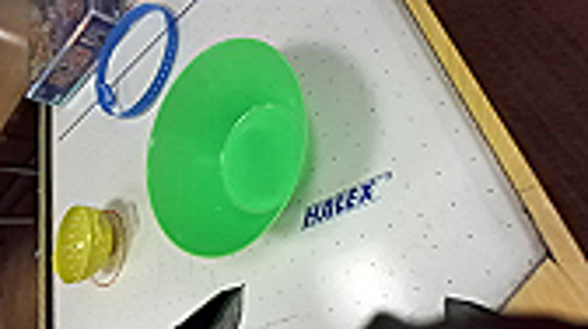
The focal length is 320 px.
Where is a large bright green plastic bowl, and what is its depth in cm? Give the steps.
Position in the image: (229, 141)
Endpoints: (148, 147), (302, 147)
Size in pixels = 302 - 148 = 154 px
Real size: about 17.0 cm
Depth = focal length * real size / size in pixels = 320 * 17.0 / 154 = 35.3 cm
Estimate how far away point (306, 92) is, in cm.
31.9
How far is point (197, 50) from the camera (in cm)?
43.4
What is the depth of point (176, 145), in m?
0.354
